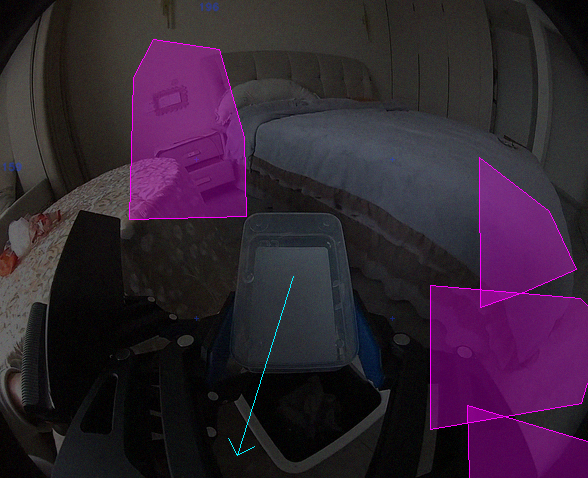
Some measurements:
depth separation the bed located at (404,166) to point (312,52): 114.9 centimeters.
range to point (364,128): 74.0 centimeters.
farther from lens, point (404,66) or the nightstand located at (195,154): Point (404,66).
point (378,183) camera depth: 57.4 centimeters.
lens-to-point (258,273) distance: 11.4 centimeters.
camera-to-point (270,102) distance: 134.9 centimeters.
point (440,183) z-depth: 42.7 centimeters.
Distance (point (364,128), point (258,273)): 81.5 centimeters.
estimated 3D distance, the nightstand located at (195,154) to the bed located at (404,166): 128.6 centimeters.
